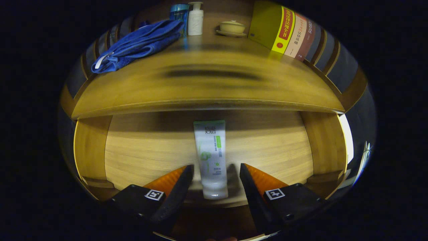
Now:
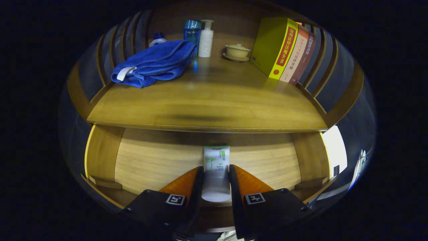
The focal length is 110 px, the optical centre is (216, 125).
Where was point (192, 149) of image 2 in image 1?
[182, 137]
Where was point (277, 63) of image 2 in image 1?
[279, 36]
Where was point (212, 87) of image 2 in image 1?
[200, 54]
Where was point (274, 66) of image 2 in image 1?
[276, 39]
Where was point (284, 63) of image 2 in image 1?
[287, 37]
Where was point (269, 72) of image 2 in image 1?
[271, 45]
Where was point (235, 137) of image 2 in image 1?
[235, 118]
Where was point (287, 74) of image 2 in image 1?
[293, 48]
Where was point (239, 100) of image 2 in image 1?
[237, 65]
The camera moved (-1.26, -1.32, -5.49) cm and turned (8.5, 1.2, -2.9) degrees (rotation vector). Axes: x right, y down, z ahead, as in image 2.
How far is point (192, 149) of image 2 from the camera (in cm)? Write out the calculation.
In image 1: (182, 137)
Lens distortion: too large to triangulate
Depth by eye ≈ 23.2 cm
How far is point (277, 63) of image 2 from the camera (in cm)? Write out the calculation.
In image 1: (279, 36)
Lens distortion: too large to triangulate
Depth by eye ≈ 21.9 cm
